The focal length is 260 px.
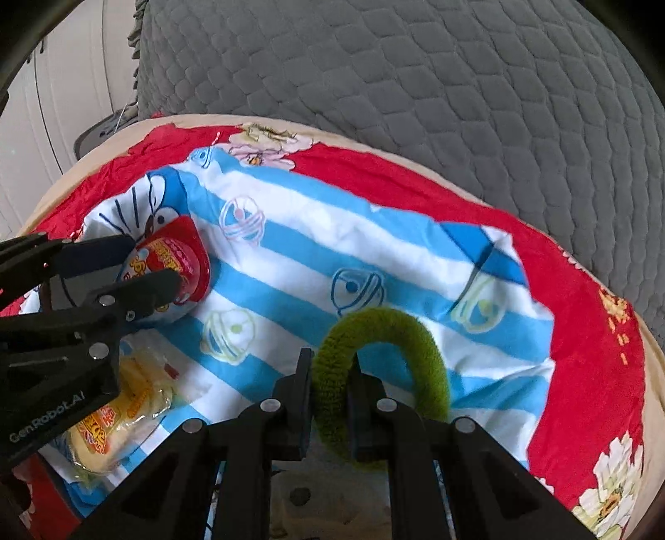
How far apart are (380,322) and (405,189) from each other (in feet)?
0.569

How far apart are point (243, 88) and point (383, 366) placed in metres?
0.452

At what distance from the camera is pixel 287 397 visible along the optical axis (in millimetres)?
82

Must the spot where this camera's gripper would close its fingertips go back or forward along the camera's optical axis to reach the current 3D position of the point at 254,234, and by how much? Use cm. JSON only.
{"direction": "forward", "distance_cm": 2.8}

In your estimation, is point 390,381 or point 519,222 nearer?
point 390,381

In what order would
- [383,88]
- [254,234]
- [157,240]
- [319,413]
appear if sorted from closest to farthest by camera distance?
[319,413] → [157,240] → [254,234] → [383,88]

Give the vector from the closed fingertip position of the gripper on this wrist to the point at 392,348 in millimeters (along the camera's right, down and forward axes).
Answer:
(34, -4, 10)

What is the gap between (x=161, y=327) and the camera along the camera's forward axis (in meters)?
0.139

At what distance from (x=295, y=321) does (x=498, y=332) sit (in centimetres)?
11.1

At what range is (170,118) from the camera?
347 mm

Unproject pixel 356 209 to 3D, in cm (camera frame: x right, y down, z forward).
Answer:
(1.4, -4.4, 13.4)

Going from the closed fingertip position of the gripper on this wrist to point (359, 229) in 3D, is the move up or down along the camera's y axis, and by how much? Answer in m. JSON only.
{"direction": "up", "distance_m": 0.069}

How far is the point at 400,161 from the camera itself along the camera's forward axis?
0.971 ft

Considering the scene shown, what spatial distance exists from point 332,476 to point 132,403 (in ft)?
0.331

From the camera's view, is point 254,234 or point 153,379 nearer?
point 153,379

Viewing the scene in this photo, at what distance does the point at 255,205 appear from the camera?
0.150 metres

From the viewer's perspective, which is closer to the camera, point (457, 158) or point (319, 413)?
point (319, 413)

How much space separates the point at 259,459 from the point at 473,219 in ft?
0.822

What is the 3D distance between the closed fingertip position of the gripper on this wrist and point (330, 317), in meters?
0.029

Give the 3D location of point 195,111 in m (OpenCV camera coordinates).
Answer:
(-0.266, -0.355, 0.361)

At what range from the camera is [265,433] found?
65mm

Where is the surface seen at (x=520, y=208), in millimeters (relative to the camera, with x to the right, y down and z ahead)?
(278, -119, 282)

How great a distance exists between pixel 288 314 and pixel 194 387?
7.1cm

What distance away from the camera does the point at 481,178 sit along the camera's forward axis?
0.936 ft

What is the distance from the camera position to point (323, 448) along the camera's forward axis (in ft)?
0.349

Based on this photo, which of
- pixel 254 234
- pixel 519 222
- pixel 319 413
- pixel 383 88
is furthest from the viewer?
pixel 383 88

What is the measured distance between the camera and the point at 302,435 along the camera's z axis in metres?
0.068
